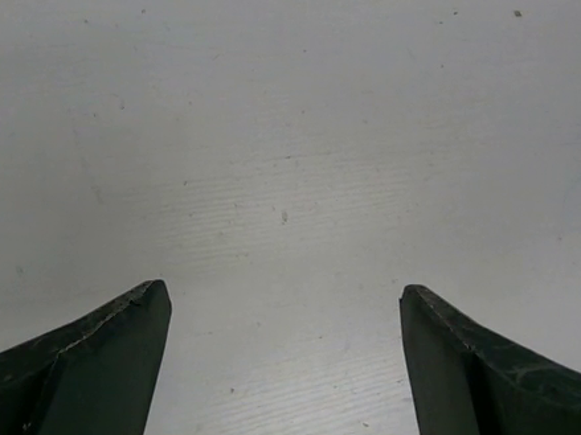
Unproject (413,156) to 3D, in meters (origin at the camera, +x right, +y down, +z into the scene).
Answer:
(0.089, -0.044, 0.377)

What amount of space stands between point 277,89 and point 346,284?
0.469 ft

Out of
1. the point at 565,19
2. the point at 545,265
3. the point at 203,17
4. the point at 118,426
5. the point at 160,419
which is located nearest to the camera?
the point at 118,426

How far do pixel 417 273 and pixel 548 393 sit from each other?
30.3cm

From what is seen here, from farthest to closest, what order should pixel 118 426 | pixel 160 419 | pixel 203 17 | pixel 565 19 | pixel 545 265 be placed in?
pixel 565 19 → pixel 545 265 → pixel 203 17 → pixel 160 419 → pixel 118 426

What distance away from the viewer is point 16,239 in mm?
316

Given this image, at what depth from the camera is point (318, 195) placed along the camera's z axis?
1.179ft

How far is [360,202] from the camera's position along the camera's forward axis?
1.197ft

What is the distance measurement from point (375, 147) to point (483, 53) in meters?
0.121

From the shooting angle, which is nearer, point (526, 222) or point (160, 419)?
point (160, 419)

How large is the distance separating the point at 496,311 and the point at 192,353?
0.722 ft

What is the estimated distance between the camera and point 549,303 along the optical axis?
0.386 meters

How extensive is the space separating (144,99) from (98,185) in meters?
0.064

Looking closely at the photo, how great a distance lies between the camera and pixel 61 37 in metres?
0.337

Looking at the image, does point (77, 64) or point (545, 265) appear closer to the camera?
point (77, 64)

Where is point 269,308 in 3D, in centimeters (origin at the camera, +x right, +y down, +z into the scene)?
(-1.4, 6.1, 34.2)

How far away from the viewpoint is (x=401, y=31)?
1.274 ft

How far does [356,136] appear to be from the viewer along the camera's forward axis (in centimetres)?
37.0

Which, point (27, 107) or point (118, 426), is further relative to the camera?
point (27, 107)

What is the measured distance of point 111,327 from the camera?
109 mm

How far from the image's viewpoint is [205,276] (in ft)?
1.105

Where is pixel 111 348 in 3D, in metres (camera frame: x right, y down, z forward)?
(-0.037, 0.028, 0.108)

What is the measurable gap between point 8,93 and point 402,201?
0.268m
